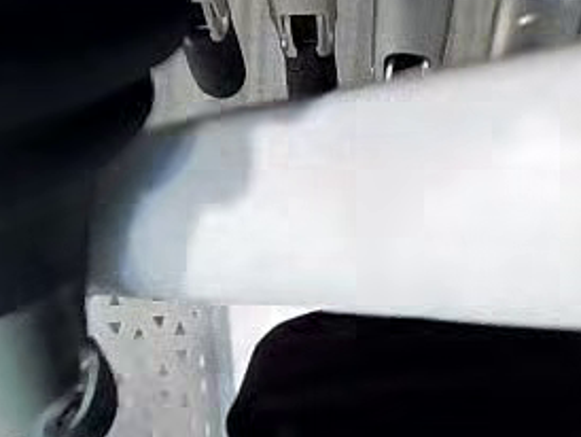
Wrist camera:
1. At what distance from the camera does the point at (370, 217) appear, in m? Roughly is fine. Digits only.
0.07
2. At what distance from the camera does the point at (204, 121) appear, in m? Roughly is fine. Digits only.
0.08
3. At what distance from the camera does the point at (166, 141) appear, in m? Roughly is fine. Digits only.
0.08
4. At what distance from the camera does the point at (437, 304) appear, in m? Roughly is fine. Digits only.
0.07
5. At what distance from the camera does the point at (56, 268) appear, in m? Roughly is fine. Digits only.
0.07
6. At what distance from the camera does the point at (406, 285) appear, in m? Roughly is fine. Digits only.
0.07
